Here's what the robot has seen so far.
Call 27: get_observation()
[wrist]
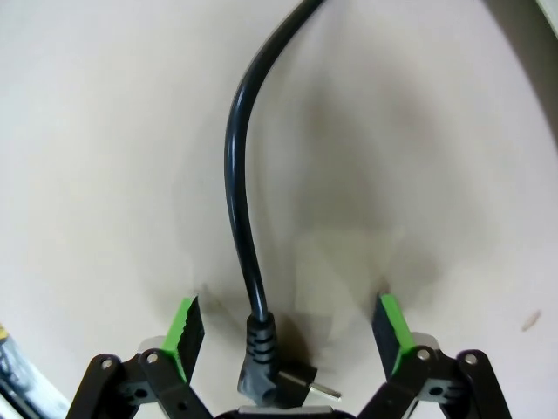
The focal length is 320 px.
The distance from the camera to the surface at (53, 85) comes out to 12 cm.
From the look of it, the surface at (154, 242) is 14 cm from the camera.
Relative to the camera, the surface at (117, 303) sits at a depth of 16 cm.
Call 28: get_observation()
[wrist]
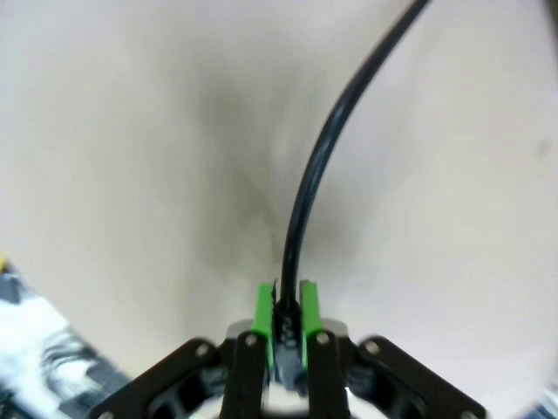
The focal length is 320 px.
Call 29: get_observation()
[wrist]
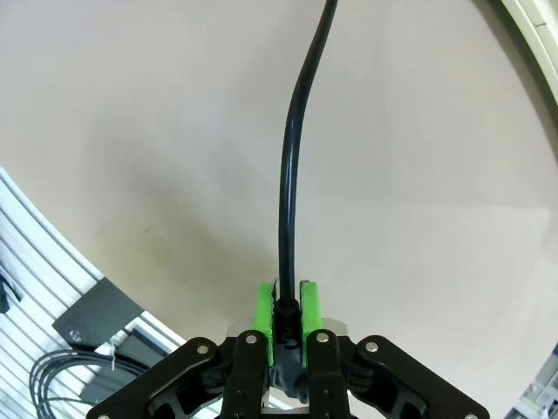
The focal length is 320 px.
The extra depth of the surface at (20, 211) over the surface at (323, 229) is 7 cm.
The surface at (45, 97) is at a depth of 16 cm.
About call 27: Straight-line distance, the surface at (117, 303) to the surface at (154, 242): 5 cm.
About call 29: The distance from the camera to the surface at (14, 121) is 15 cm.
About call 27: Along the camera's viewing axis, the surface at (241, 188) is 12 cm out.
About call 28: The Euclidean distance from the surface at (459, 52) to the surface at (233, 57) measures 12 cm.
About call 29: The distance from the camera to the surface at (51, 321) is 31 cm.
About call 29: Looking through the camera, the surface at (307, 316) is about 12 cm away.
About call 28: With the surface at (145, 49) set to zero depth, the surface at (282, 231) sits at 5 cm.
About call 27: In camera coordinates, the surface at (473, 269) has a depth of 13 cm.
